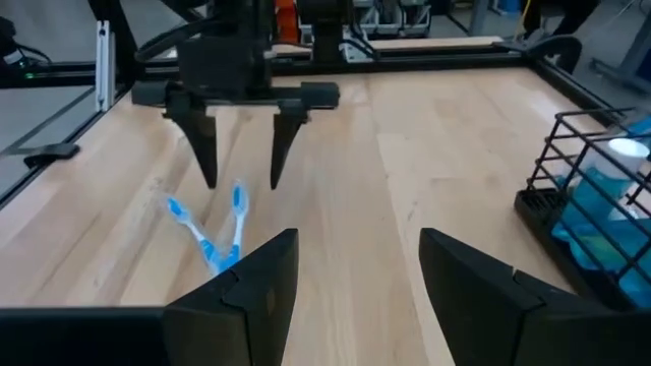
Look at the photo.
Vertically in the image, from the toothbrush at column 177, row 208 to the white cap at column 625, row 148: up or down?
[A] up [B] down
[A] up
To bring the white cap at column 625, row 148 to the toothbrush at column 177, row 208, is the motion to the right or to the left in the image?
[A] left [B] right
[A] left
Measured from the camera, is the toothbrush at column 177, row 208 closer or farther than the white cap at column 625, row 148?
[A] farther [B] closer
[A] farther
